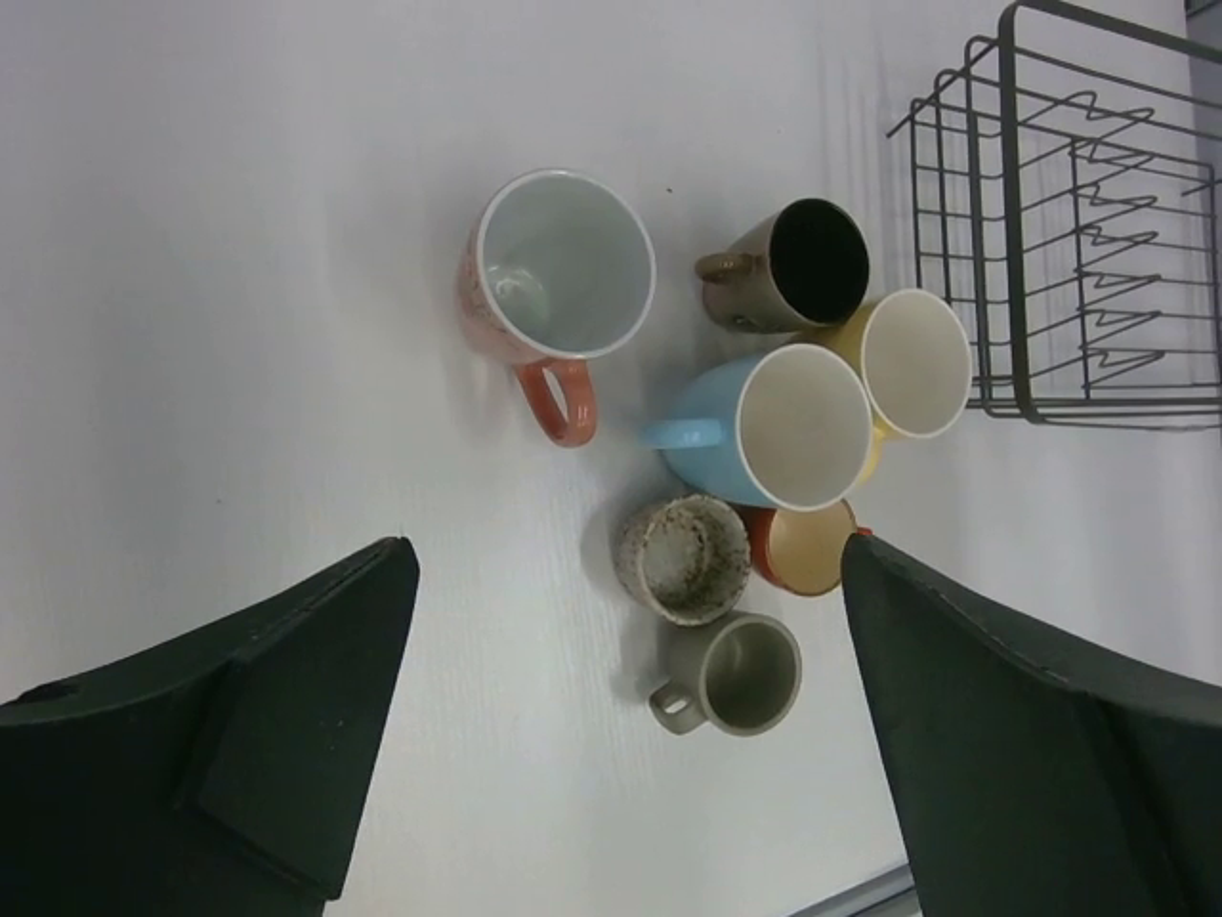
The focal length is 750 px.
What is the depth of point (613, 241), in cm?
34.4
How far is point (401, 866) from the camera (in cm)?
37.9
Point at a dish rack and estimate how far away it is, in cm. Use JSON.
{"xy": [1066, 151], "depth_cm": 60.4}
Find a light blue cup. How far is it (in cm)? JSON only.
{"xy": [774, 428], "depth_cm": 42.8}
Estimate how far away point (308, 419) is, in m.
0.365
